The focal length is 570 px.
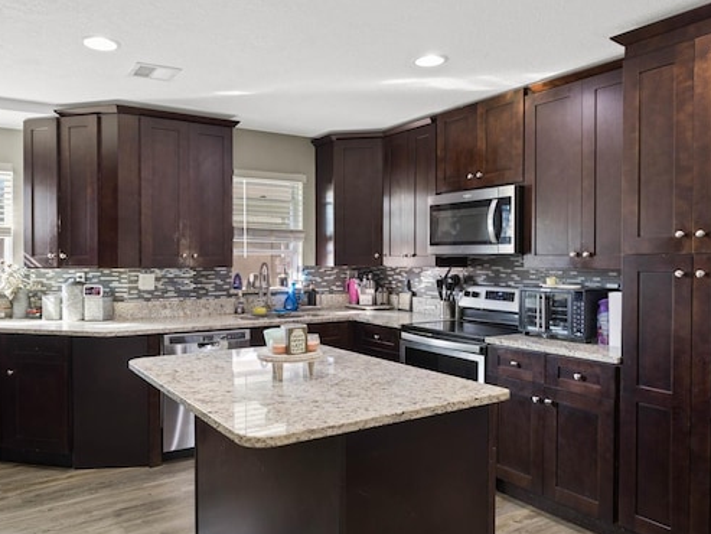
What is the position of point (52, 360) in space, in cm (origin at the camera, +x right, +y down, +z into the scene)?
(-198, 61, 359)

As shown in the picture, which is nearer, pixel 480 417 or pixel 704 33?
pixel 480 417

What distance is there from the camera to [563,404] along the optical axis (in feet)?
9.84

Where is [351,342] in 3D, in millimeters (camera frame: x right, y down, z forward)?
(-39, 608, 4535)

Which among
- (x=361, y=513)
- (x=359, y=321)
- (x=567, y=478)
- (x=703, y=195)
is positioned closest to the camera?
(x=361, y=513)

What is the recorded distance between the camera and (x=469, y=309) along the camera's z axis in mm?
4321

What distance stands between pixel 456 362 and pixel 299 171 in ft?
7.87

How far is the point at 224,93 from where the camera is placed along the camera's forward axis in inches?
145

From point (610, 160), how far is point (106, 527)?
3238mm

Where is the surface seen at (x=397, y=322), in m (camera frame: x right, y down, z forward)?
(0.30, 0.40, 4.11)

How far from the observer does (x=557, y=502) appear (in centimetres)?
306

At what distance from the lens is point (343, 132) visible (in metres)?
4.86

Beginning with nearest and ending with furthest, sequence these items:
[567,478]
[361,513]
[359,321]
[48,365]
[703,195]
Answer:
[361,513] < [703,195] < [567,478] < [48,365] < [359,321]

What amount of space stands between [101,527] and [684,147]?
3308 mm

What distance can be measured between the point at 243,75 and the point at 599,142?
2041 mm

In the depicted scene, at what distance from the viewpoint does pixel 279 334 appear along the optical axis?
2.14 metres

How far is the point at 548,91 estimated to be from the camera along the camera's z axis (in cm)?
342

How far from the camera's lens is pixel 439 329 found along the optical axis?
3746 millimetres

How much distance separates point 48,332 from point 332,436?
2703 mm

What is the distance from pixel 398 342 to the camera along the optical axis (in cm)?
407

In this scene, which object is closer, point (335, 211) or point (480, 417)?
point (480, 417)

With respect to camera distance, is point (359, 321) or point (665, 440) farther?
point (359, 321)

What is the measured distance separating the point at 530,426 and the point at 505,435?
0.64 feet
